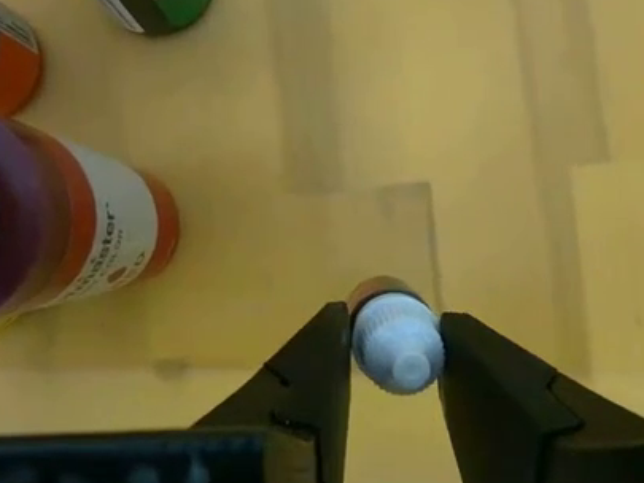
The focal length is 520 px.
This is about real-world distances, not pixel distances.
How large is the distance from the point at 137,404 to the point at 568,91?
160mm

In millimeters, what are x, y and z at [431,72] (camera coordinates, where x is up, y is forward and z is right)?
(51, 154, 33)

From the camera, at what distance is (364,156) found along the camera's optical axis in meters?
0.15

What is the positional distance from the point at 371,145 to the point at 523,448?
105 millimetres

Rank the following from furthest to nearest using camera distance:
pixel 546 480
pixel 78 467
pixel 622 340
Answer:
1. pixel 622 340
2. pixel 546 480
3. pixel 78 467

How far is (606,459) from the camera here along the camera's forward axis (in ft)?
0.16

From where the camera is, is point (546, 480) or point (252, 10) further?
point (252, 10)

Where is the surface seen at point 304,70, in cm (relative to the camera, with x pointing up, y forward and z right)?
(5.1, 15.4, -0.5)

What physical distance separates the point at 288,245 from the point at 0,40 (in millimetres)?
92

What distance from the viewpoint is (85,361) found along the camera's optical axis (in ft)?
0.51

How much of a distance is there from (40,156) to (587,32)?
15.3cm

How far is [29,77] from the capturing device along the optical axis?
14.9 cm

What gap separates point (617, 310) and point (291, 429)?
134 millimetres

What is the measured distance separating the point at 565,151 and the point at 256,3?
0.10 m

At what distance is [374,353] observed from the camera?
87mm

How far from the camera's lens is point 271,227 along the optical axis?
15.4 centimetres

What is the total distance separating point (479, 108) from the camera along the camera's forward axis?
15.4 centimetres

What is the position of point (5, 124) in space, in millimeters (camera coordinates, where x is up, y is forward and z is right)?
(18, 81, -48)

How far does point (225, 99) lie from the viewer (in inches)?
6.08

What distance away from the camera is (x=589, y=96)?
153 millimetres

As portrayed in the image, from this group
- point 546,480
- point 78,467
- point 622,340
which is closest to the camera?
point 78,467

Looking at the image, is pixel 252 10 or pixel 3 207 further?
pixel 252 10

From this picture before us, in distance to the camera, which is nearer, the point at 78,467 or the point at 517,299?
the point at 78,467
